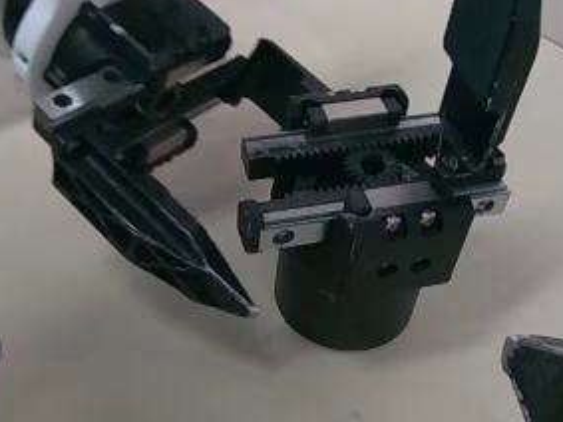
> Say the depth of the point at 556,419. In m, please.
Around 0.095 metres.
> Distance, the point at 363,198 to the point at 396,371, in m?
I get 0.065 metres.
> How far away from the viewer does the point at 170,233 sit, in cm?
The camera is 22.4 centimetres from the point at 170,233.
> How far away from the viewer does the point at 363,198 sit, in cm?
That's 20.9 centimetres.
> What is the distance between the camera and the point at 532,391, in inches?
About 4.0 inches.
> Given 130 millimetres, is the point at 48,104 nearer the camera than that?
No.
